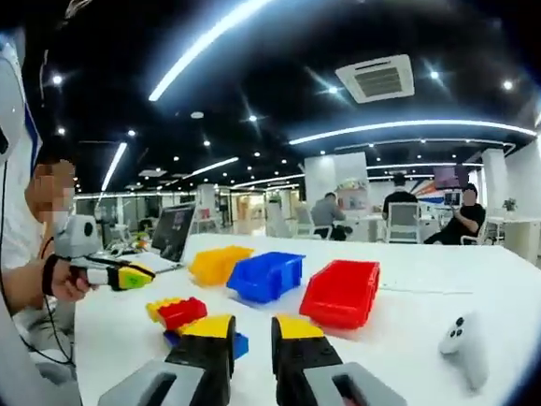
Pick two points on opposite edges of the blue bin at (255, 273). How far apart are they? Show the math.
Physical size ≈ 17.0 cm
Edges: (232, 272), (300, 281)
Size in the image = √((300 − 232)² + (281 − 272)²) = 69 px
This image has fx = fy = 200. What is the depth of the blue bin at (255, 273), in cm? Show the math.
Distance from the camera = focal length × physical size ÷ size in the image = 200 × 17.0 ÷ 69 = 49.3 cm
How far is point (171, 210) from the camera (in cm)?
90.2
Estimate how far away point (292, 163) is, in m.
5.202
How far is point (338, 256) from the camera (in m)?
0.733
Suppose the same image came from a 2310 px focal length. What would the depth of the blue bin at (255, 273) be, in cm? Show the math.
Distance from the camera = focal length × physical size ÷ size in the image = 2310 × 17.0 ÷ 69 = 569.1 cm
